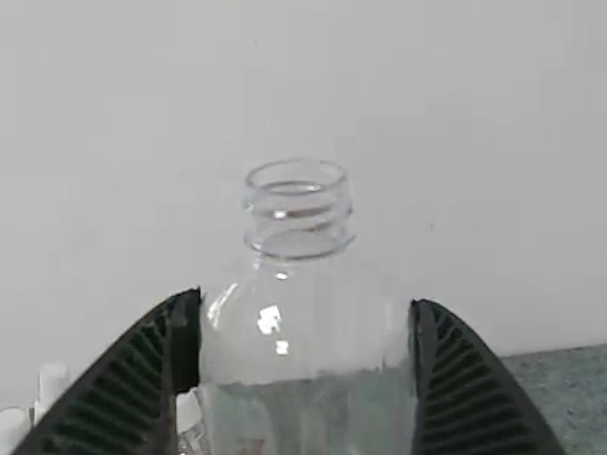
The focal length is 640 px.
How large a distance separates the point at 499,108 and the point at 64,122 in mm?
371

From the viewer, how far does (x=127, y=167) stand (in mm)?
562

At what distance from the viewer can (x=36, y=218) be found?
58.3cm

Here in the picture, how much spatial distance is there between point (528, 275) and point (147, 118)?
38.0 cm

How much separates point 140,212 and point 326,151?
0.18 m

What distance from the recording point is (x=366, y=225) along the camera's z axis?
0.59m

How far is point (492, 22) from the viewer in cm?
51.2

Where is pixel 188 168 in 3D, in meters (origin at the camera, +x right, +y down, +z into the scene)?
(-0.101, -0.052, 0.563)

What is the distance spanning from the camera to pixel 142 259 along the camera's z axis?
0.60 metres

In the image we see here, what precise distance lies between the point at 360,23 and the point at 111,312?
356 millimetres

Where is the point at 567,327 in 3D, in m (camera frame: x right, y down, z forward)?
(0.261, 0.099, 0.635)

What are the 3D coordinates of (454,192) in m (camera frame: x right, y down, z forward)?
(0.137, -0.032, 0.576)

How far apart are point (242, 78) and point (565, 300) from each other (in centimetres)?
37.4

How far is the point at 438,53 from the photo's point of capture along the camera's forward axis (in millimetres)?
522

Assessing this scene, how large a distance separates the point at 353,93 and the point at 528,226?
0.685ft

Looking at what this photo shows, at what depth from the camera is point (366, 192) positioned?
0.57 m

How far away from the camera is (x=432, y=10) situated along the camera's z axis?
0.51 metres

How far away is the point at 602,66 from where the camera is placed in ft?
1.73
